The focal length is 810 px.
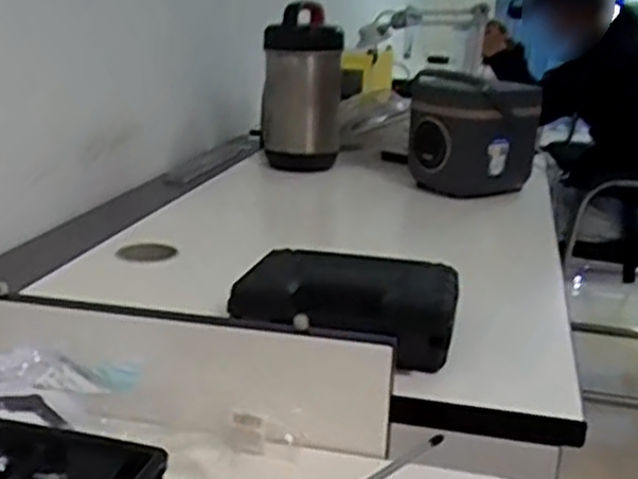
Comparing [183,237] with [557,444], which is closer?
[557,444]

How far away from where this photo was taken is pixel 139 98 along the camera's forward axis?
1.694 metres

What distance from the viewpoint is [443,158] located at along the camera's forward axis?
1358mm

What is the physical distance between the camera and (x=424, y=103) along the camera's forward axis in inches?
52.65

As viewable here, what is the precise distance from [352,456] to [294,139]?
103.0cm

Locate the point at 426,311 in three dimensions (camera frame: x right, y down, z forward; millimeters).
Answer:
(94, 63, 711)

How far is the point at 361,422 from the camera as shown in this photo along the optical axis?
0.605 metres

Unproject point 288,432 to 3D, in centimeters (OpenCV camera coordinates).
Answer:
(-2.3, 14.6, 60.9)

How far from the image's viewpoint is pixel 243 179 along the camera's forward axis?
1.588m

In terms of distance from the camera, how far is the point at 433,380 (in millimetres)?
716

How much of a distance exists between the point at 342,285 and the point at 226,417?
197 mm

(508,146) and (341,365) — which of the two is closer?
(341,365)

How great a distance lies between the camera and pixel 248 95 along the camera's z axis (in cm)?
195.5

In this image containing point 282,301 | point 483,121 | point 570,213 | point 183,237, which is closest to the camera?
point 282,301

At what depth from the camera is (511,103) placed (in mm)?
1329

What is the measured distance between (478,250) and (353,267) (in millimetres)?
621

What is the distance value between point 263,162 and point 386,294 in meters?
0.845

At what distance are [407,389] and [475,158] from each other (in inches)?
28.64

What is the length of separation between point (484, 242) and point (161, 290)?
2.571 feet

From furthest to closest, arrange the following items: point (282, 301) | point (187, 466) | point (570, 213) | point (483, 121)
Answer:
point (570, 213), point (483, 121), point (282, 301), point (187, 466)

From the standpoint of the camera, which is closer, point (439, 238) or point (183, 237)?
point (439, 238)

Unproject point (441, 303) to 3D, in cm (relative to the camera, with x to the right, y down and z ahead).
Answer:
(10.9, 5.7, 72.2)

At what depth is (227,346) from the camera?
0.600 m
